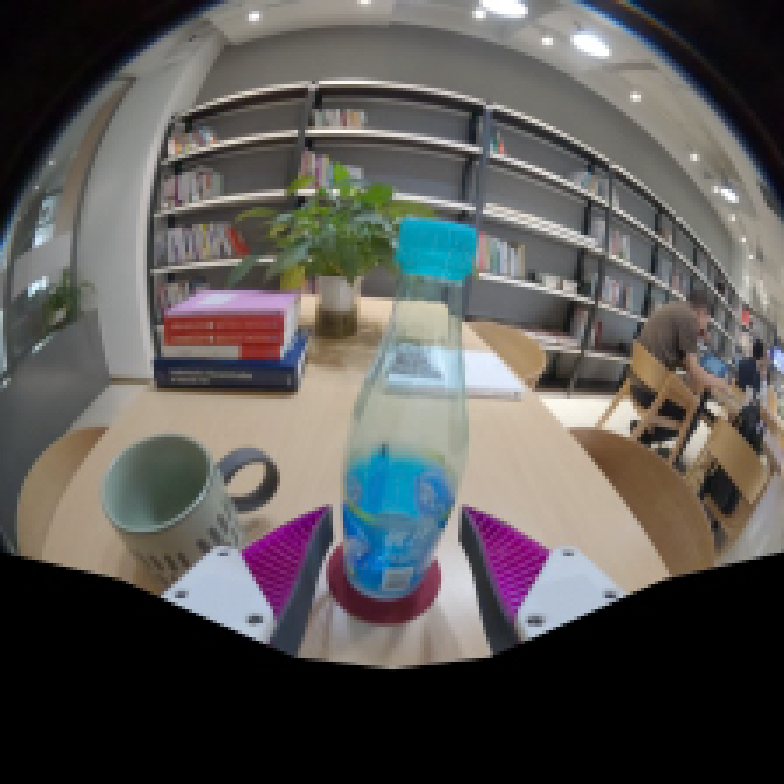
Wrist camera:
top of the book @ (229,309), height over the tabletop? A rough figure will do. 120 mm
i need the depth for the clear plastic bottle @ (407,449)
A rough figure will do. 123 mm
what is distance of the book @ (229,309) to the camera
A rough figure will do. 376 mm
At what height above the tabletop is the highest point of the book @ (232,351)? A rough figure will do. 70 mm
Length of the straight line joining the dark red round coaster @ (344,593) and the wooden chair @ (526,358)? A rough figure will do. 822 mm
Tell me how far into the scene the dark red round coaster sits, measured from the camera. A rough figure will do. 182 mm
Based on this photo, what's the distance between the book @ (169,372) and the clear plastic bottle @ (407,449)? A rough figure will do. 439 mm
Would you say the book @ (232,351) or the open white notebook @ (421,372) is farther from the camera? the book
